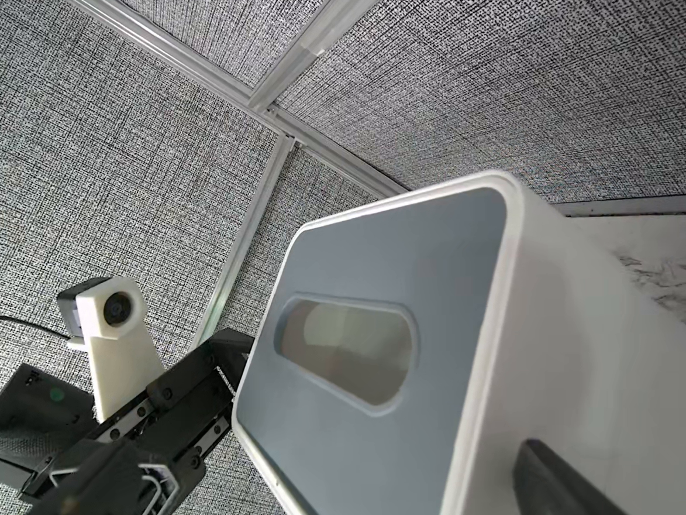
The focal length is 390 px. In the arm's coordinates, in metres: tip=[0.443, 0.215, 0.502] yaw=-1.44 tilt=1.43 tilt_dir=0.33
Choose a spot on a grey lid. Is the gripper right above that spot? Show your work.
Grey lid: pixel (359, 460)
Spot straight below the gripper: (405, 492)
Error right in the image ≈ -0.019 m
Error up in the image ≈ 0.015 m
Image right, in the arm's axes = (cos(yaw), sin(yaw)) = (cos(-1.44), sin(-1.44)) = (0.130, -0.991)
Image up, in the arm's axes = (-sin(yaw), cos(yaw)) = (0.991, 0.130)
Move = error right · image right + error up · image up = -0.019 · (0.130, -0.991) + 0.015 · (0.991, 0.130) = (0.012, 0.021) m
Target = tip + move = (0.443, 0.215) + (0.012, 0.021) = (0.455, 0.236) m
Length of the move = √(0.012² + 0.021²) = 0.024 m
Lined up (within 0.02 m)? 0.024 ≥ 0.02, so no
